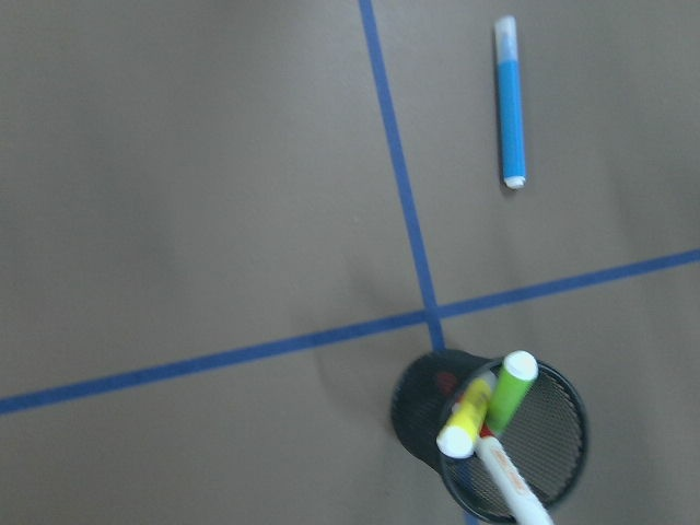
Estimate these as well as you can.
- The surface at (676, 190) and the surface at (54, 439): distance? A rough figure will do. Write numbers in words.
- fifty centimetres
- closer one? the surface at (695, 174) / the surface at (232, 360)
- the surface at (232, 360)
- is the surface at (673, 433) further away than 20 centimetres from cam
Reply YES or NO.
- YES
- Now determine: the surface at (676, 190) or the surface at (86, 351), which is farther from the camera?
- the surface at (676, 190)
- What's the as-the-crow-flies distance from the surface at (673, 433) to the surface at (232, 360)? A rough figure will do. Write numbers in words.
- thirty-five centimetres
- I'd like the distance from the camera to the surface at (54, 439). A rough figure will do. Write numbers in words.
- thirty-one centimetres
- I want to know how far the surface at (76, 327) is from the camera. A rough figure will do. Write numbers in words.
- thirty-two centimetres
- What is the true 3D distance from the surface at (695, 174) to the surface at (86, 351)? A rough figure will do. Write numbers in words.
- fifty centimetres
